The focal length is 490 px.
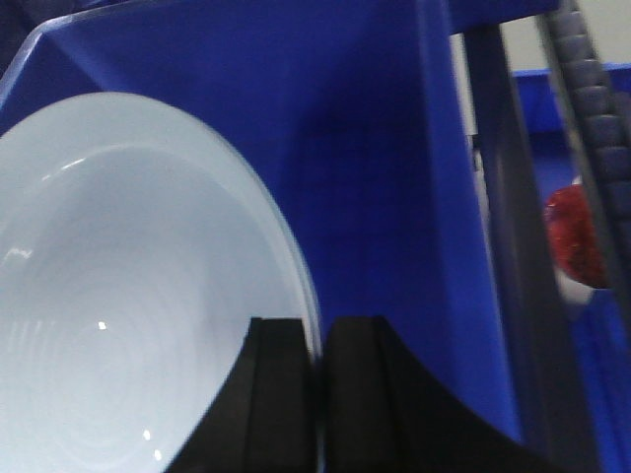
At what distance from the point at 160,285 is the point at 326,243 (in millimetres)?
273

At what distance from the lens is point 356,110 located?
47.4cm

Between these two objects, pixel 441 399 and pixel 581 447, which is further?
pixel 581 447

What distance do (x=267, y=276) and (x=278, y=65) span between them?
335 mm

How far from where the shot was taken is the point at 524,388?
309mm

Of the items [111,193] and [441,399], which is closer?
[441,399]

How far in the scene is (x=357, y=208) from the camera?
0.444 meters

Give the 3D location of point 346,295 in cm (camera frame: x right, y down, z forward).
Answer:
(2.5, 6.0, 39.8)

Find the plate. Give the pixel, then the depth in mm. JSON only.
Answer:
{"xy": [128, 296], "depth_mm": 171}

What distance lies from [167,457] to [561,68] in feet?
1.626

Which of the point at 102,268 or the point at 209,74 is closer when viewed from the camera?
the point at 102,268

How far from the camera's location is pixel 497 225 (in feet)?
1.237

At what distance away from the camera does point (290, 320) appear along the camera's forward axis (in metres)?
0.112

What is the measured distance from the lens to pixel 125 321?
0.169 metres

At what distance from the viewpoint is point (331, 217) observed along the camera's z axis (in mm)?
446

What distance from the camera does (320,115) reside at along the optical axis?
0.484m

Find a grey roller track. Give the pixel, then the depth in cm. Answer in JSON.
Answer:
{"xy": [592, 128], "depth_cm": 44.6}

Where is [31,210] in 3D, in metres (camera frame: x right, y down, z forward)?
(-0.108, -0.004, 0.187)

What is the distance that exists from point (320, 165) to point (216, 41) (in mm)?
147
